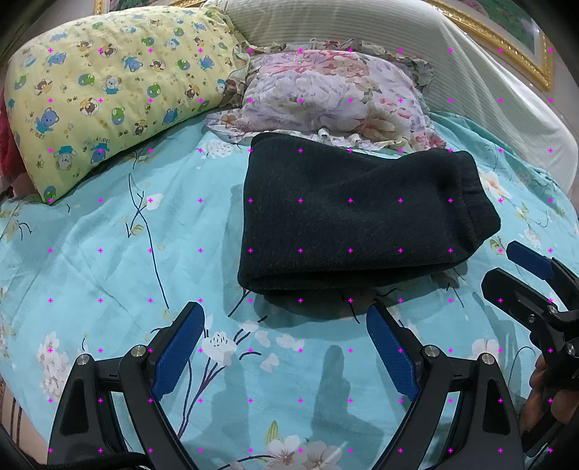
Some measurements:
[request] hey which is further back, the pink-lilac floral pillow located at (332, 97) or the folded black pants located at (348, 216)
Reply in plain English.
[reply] My answer is the pink-lilac floral pillow.
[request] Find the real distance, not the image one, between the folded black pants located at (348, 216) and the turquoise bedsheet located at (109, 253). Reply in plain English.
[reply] It's about 0.219 metres.
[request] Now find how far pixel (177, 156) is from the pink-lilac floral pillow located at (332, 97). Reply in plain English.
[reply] Straight line: 0.275 metres.
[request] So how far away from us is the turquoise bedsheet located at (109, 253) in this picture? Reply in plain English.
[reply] Looks like 0.170 metres.
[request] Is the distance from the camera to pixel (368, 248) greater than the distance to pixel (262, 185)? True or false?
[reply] false
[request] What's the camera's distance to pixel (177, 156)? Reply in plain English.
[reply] 0.289 metres or so.
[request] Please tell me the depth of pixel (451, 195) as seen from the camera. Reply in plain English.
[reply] About 0.165 metres from the camera.
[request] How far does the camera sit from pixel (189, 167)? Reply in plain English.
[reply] 0.266 metres.
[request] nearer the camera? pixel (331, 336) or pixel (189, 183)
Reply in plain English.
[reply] That would be pixel (331, 336).
